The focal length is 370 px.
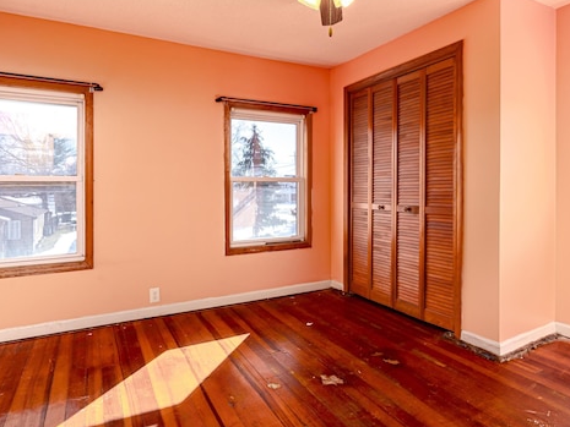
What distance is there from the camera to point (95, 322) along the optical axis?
10.6 feet

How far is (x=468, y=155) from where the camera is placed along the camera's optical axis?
2.82 metres

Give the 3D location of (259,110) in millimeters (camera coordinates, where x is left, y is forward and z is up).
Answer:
(269, 3973, 1073)

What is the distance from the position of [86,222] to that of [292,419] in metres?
2.38

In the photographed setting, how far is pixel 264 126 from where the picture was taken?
4.07m

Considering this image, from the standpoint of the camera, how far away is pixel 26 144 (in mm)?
3060

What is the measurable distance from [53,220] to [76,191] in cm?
31

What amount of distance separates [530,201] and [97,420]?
315 centimetres

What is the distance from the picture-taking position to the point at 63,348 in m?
2.82

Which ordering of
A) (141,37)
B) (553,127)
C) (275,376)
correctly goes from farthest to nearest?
(141,37) → (553,127) → (275,376)

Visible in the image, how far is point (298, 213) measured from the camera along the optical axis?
4.31 m

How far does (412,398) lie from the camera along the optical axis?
2.09 metres

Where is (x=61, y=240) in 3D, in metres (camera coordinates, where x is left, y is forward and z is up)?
(1.89, 3.19, -0.23)

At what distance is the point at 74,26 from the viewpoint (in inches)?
125

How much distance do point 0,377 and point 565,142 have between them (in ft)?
14.1

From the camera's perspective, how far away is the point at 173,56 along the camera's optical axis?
3.54 metres

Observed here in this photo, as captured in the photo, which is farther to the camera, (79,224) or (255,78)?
(255,78)

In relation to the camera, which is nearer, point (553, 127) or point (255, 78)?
point (553, 127)

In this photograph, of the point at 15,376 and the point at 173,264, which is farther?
the point at 173,264

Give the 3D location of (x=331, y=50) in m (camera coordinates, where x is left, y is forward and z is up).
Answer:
(-0.46, 3.78, 1.61)

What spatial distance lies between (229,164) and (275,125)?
0.73 m

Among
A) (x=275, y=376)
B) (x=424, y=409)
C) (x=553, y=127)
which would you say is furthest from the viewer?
(x=553, y=127)

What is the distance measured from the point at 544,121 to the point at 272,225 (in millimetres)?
2609
